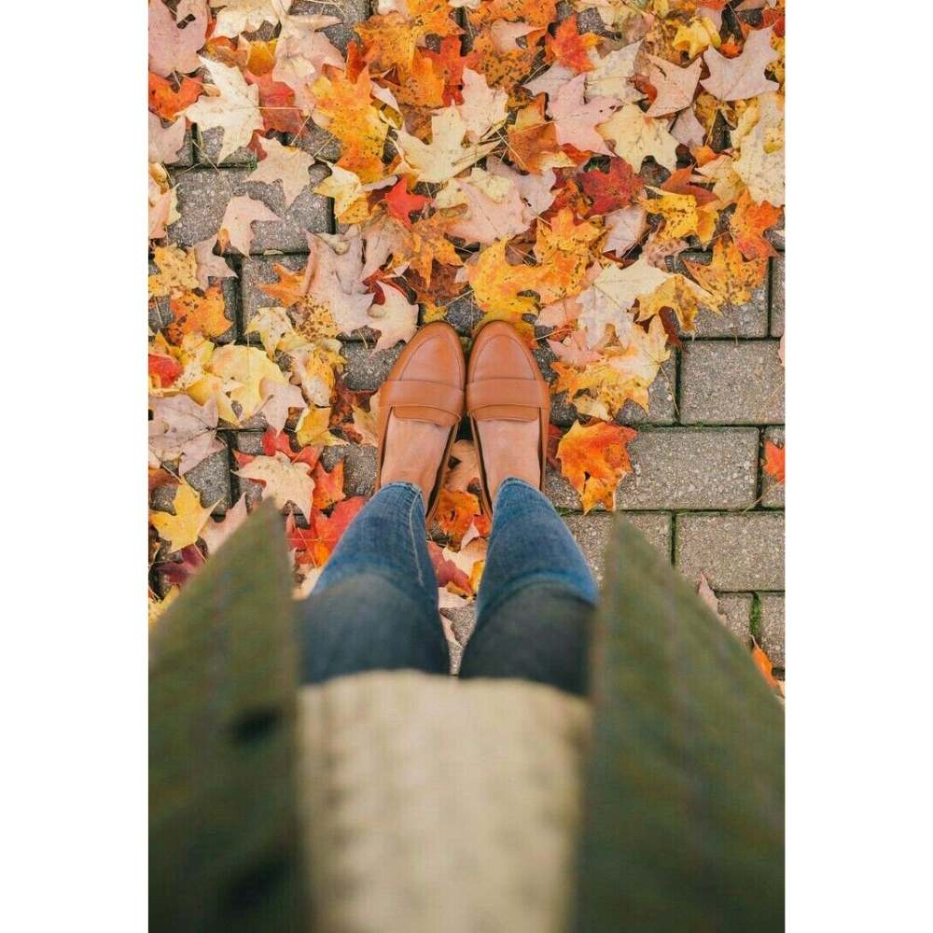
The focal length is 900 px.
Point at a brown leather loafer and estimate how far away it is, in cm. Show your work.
Location: (424, 392)
Edges: (428, 519), (438, 321)
Apparent span = sqrt((438 - 428)^2 + (519 - 321)^2) = 198 px
Actual span: about 24.6 cm
Depth = focal length * actual span / apparent span = 900 * 24.6 / 198 = 111.8 cm
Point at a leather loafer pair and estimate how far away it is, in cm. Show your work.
Location: (464, 390)
Edges: (380, 405), (542, 379)
Apparent span = sqrt((542 - 380)^2 + (405 - 379)^2) = 164 px
Actual span: about 20.4 cm
Depth = focal length * actual span / apparent span = 900 * 20.4 / 164 = 112.0 cm
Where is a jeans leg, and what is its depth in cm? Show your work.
Location: (531, 596)
Edges: (525, 482), (535, 680)
Apparent span = sqrt((535 - 525)^2 + (680 - 482)^2) = 198 px
Actual span: about 17.4 cm
Depth = focal length * actual span / apparent span = 900 * 17.4 / 198 = 79.1 cm
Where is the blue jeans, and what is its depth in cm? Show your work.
Location: (404, 596)
Edges: (306, 599), (597, 593)
Apparent span = sqrt((597 - 306)^2 + (599 - 593)^2) = 291 px
Actual span: about 25.4 cm
Depth = focal length * actual span / apparent span = 900 * 25.4 / 291 = 78.6 cm
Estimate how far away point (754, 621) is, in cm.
115.5
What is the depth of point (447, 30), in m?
1.045
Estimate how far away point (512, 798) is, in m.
0.618
